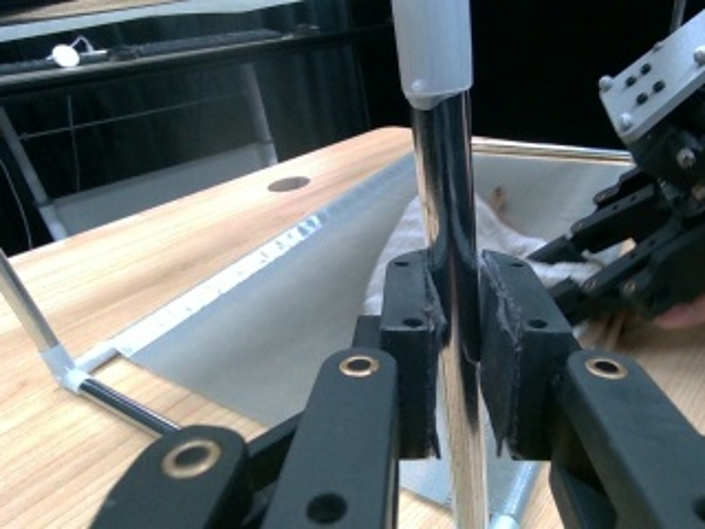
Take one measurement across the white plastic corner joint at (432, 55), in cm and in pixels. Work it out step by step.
Real size ~ 1.2 cm
Opposite edges: (399, 55), (470, 55)
Size in the image = 470 - 399 = 71 px
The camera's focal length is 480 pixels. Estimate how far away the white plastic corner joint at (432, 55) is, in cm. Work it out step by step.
Distance = focal length * real size / size in the image = 480 * 1.2 / 71 = 8.1 cm
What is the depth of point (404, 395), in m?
0.080
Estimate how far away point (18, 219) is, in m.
1.480
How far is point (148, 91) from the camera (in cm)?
169.8
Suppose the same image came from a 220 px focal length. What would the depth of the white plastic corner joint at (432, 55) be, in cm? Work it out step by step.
Distance = focal length * real size / size in the image = 220 * 1.2 / 71 = 3.7 cm
